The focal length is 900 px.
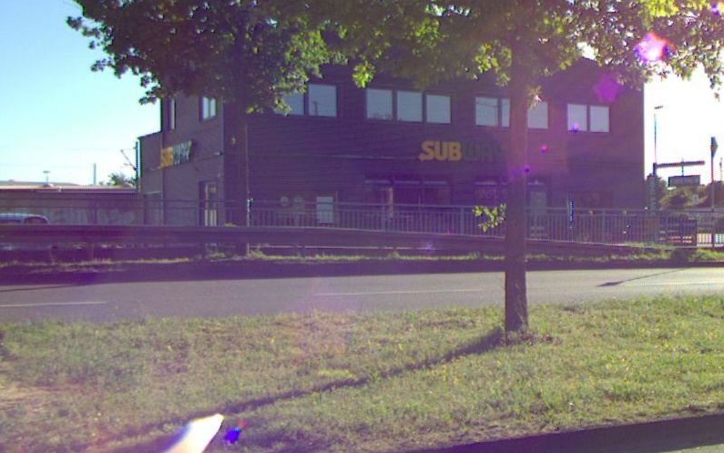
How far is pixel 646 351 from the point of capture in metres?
7.84

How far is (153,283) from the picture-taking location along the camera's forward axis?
14548 mm

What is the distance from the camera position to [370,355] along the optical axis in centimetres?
765

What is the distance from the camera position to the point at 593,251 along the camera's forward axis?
20.4 meters

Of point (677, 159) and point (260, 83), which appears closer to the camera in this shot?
point (260, 83)

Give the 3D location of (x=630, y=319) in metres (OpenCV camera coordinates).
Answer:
(3.08, 1.03, 10.00)

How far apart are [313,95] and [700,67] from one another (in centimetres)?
2172

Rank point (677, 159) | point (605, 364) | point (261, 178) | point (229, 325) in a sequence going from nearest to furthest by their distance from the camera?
point (605, 364), point (229, 325), point (261, 178), point (677, 159)

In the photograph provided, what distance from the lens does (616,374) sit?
681cm

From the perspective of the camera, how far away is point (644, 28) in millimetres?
8738

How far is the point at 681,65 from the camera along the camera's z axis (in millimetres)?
9545

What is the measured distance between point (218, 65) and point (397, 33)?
10306 millimetres

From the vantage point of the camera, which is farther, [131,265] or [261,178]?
[261,178]

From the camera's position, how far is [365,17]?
778cm

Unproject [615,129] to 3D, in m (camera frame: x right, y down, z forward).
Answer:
(10.50, -3.84, 36.06)

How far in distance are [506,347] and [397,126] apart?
78.4ft

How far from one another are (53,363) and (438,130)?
25.8 m

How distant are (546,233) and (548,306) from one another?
9.57 metres

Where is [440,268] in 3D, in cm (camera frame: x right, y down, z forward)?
(155, 79, 1748)

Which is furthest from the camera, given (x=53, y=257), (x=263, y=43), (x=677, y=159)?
(x=677, y=159)

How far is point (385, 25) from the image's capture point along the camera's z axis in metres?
7.95

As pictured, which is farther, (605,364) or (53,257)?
(53,257)

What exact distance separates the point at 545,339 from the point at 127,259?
979cm
